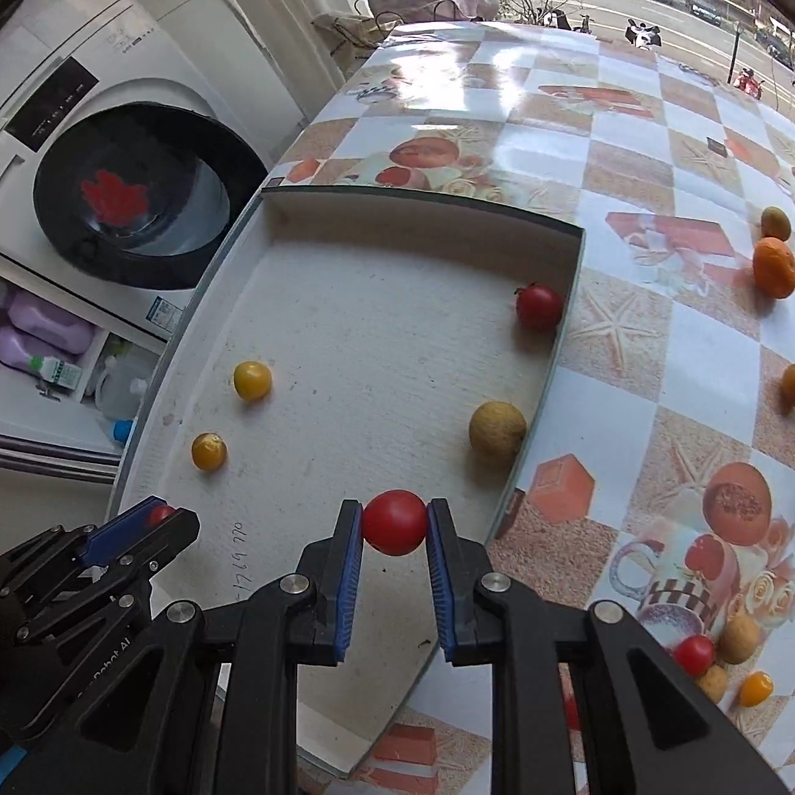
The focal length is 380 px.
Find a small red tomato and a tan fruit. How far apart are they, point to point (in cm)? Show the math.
Small red tomato: pixel (539, 307), depth ~ 15.8 cm
Tan fruit: pixel (496, 430), depth ~ 14.6 cm
Gap across the image ~ 6.1 cm
Depth gap = 15.8 - 14.6 = 1.2 cm
Distance = sqrt(gap across the image**2 + depth gap**2) = sqrt(6.1**2 + 1.2**2) = 6.2 cm
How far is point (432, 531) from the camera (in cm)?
10.3
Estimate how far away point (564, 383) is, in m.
0.17
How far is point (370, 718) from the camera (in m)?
0.15
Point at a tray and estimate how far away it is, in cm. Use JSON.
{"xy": [371, 343], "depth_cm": 19.6}
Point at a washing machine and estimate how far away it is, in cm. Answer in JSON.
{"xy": [114, 172], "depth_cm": 35.5}
